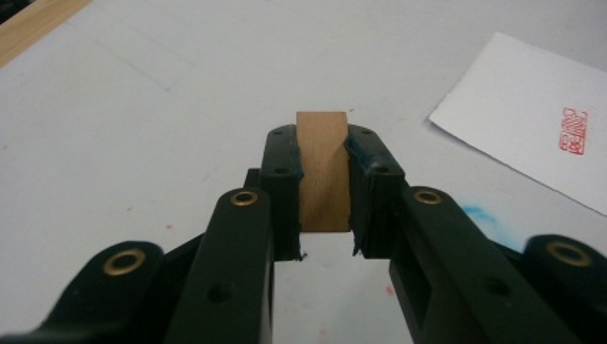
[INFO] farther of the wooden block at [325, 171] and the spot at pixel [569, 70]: The spot at pixel [569, 70].
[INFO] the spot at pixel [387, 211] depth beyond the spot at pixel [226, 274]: 3 centimetres.
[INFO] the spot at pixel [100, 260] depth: 6 centimetres.
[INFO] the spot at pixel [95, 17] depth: 29 centimetres.
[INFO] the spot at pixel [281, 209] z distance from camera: 8 centimetres.
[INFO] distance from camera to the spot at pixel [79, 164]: 22 centimetres.
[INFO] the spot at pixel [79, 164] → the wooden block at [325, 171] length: 21 centimetres.
